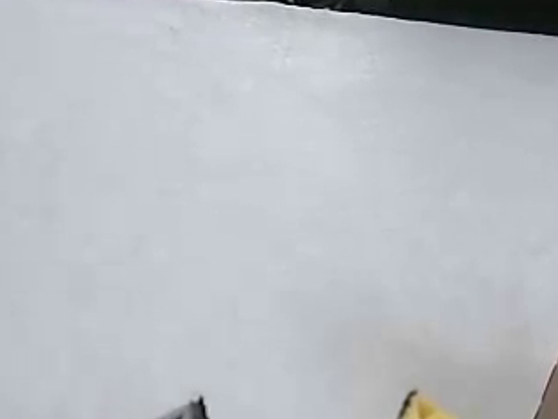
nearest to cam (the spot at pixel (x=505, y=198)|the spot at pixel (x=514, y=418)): The spot at pixel (x=514, y=418).
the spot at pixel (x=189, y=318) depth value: 30.8 cm.
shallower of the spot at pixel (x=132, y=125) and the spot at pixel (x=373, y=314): The spot at pixel (x=373, y=314).
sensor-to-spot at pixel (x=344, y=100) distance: 42.4 cm.
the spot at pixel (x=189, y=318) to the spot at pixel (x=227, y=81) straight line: 16.8 cm.
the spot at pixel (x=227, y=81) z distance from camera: 43.4 cm.
